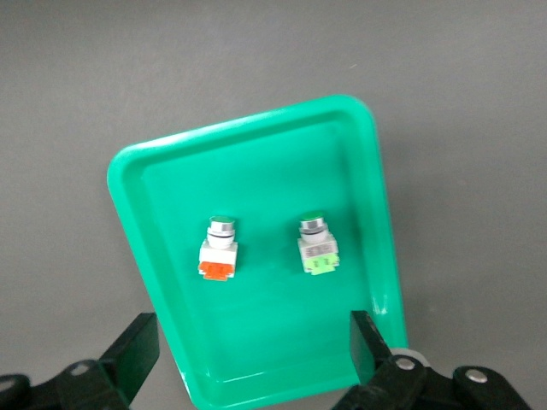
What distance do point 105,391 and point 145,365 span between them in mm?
52

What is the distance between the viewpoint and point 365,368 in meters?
0.124

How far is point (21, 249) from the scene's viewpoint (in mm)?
359

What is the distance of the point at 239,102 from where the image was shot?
0.333 metres

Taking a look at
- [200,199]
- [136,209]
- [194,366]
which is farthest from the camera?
[194,366]

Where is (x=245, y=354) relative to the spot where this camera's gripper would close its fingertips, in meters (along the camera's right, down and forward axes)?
(-0.027, 0.119, 0.245)

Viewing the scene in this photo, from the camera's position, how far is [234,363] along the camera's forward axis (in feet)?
1.350

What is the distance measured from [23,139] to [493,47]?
482 millimetres

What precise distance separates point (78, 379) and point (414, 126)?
0.352 m

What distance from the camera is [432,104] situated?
343 millimetres

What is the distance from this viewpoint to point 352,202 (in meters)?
0.366

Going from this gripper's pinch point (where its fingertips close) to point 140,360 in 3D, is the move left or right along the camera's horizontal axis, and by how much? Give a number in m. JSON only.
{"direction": "left", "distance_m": 0.044}

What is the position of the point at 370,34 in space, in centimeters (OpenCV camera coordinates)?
(9.2, -17.1, 32.2)

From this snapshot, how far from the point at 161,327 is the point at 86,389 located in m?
0.322

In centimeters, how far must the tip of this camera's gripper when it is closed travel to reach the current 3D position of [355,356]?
5.0

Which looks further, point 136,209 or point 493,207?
point 493,207

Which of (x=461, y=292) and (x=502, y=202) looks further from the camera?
(x=461, y=292)

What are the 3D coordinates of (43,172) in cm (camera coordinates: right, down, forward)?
(-24.1, -3.7, 33.9)

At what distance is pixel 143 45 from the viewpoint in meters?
0.314

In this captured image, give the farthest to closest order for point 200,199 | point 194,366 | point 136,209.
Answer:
1. point 194,366
2. point 200,199
3. point 136,209

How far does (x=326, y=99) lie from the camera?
31.1 centimetres

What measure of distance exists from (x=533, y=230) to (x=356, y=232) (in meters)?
0.213

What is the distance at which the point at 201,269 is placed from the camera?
34.6 cm

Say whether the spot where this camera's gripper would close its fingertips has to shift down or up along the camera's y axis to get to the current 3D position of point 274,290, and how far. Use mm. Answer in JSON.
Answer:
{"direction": "down", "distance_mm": 34}

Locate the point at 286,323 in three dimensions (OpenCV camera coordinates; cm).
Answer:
(1.3, 13.9, 40.1)

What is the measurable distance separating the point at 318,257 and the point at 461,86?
23.1 centimetres
